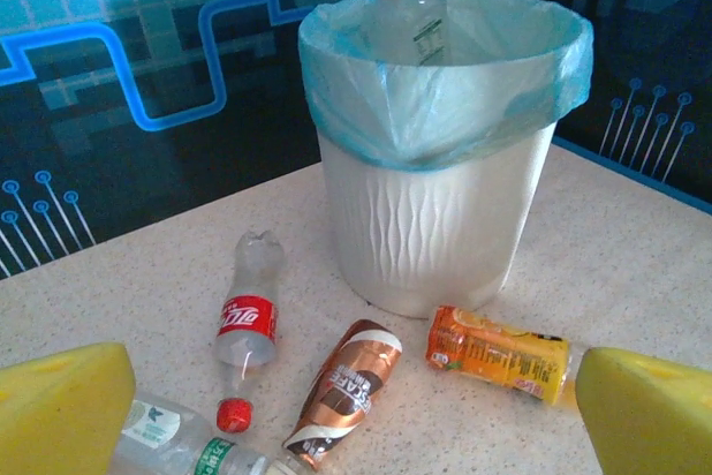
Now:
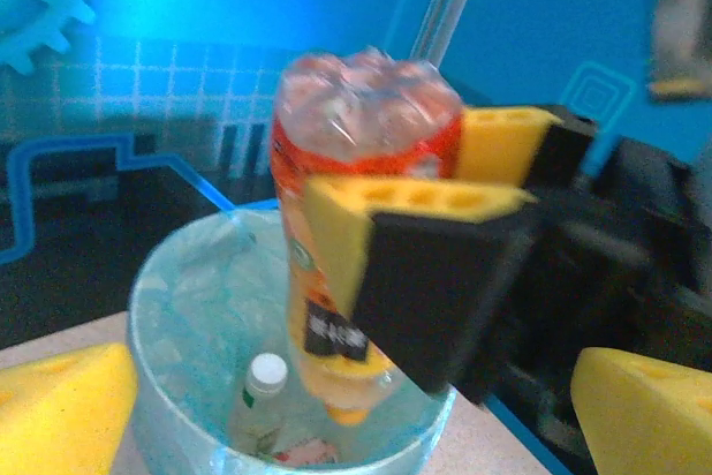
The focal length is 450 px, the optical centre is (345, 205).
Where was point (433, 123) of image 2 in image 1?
out of view
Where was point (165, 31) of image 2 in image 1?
out of view
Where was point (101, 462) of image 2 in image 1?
on the gripper
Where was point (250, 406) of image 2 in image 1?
hidden
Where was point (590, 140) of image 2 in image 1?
moved
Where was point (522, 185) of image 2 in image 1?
out of view
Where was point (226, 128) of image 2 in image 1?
out of view
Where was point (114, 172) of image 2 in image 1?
[269, 27]
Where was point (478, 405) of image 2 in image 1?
moved
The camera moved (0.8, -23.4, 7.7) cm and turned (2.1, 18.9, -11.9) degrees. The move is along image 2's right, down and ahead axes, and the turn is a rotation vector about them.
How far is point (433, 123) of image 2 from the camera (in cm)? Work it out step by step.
Match in image 1: out of view, so can't triangulate
Estimated depth ≈ 13.5 cm
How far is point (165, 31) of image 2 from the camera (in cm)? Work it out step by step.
Match in image 1: out of view, so can't triangulate
Estimated depth ≈ 46.1 cm
